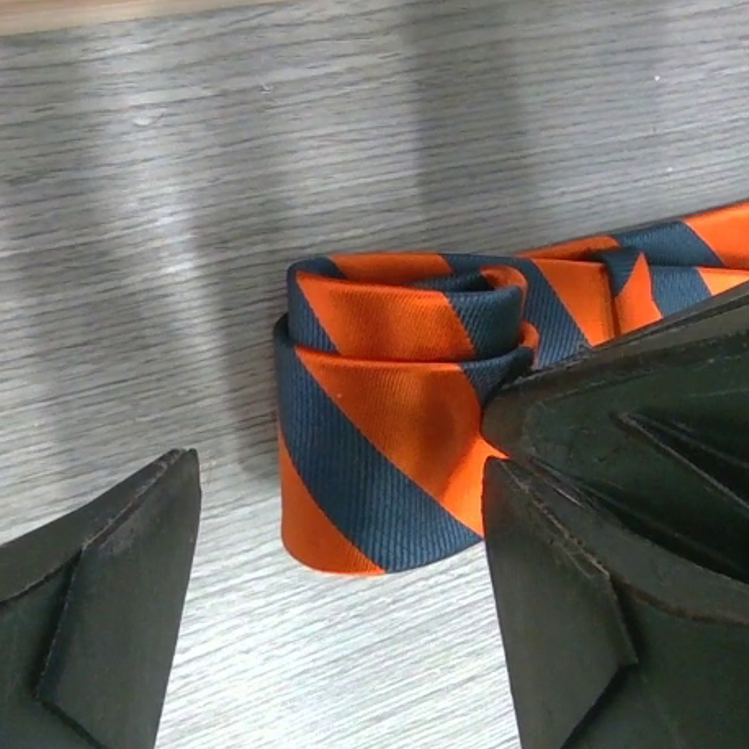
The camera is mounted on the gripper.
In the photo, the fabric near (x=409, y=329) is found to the right of the gripper.
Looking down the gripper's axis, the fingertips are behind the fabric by 0.021 metres.
